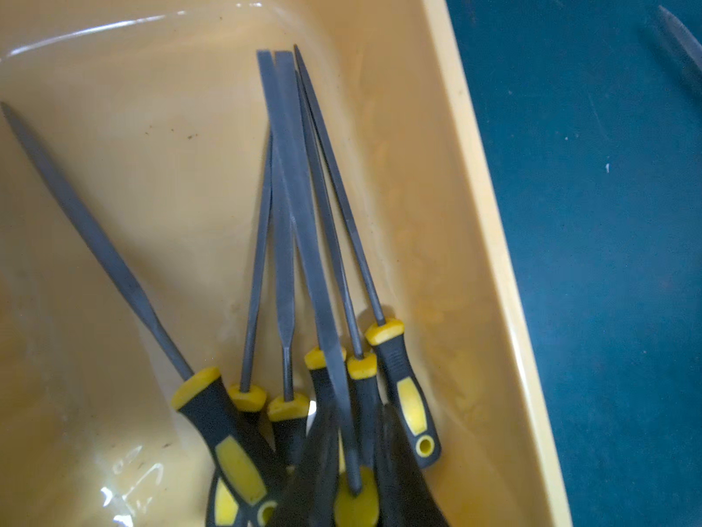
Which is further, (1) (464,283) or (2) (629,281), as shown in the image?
(2) (629,281)

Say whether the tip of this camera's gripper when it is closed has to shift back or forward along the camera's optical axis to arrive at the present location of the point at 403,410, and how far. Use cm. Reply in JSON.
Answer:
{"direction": "forward", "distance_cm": 2.4}

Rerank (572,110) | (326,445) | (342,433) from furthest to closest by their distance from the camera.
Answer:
1. (572,110)
2. (342,433)
3. (326,445)

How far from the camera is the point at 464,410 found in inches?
4.29

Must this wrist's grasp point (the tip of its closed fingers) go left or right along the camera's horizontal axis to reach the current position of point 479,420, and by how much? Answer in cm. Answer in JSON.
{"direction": "right", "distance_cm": 4.1}

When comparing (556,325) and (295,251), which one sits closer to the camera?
(295,251)

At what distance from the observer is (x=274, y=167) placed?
0.117 metres

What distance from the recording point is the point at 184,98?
116 millimetres

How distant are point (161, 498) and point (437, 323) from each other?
0.129m

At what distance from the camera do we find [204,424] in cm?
10.4

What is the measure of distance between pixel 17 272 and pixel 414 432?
0.520 ft

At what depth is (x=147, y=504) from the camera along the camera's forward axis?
0.122 m

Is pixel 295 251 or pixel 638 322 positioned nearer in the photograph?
pixel 295 251

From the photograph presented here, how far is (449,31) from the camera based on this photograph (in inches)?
2.57

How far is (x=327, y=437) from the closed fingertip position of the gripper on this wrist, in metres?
0.022

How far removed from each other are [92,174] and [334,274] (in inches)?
3.83

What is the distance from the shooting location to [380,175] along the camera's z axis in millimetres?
117

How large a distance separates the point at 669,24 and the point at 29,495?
348mm

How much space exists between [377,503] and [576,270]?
143 millimetres

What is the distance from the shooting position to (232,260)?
122 mm

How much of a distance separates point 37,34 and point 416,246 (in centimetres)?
15.1

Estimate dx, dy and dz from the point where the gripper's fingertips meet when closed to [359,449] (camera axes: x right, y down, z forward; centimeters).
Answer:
(0.0, 1.5, 1.3)

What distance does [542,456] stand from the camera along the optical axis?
0.077 m

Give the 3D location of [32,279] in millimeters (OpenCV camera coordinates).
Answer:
(-116, 5, 111)

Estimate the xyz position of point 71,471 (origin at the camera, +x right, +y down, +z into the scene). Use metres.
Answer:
(-0.103, 0.072, 0.114)

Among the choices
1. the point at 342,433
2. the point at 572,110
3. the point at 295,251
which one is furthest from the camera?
the point at 572,110

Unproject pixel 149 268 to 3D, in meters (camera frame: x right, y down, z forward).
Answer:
(-0.078, 0.002, 0.117)
